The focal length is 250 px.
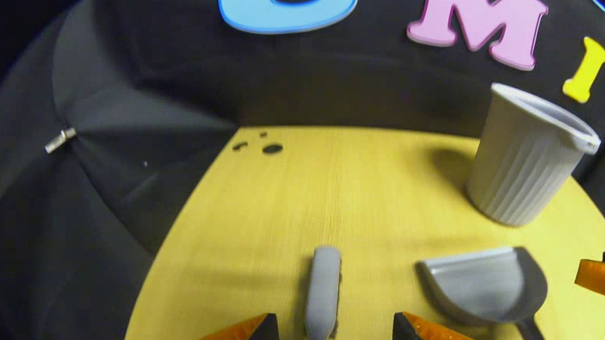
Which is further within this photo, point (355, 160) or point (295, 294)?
point (355, 160)

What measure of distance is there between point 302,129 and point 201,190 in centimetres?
33.9

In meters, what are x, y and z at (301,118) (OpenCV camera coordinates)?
(-0.005, -0.150, 0.618)

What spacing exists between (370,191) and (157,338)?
462 mm

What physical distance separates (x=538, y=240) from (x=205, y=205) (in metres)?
0.67

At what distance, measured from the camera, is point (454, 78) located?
1.495 ft

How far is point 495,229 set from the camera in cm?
34.2

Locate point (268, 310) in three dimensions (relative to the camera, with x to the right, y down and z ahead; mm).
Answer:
(-50, 202, 270)

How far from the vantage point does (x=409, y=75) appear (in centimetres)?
47.7

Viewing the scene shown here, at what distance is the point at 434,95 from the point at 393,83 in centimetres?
10.6

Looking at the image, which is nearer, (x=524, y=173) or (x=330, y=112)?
(x=524, y=173)

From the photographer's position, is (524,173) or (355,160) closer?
(524,173)

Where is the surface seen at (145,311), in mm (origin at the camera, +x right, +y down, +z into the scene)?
(-257, 226, 265)

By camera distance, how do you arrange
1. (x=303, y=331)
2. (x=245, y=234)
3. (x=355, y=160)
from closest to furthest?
(x=303, y=331) → (x=245, y=234) → (x=355, y=160)

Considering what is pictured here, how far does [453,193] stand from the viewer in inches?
16.93

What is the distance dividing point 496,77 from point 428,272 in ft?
1.74

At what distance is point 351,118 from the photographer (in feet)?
1.98

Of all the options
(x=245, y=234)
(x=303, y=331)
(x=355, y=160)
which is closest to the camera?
(x=303, y=331)

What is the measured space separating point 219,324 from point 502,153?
0.52m

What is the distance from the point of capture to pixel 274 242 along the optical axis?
0.37 metres

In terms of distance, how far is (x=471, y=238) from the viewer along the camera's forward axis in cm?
33.3

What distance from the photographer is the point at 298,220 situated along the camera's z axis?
15.83 inches

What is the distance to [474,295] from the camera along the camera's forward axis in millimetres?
237
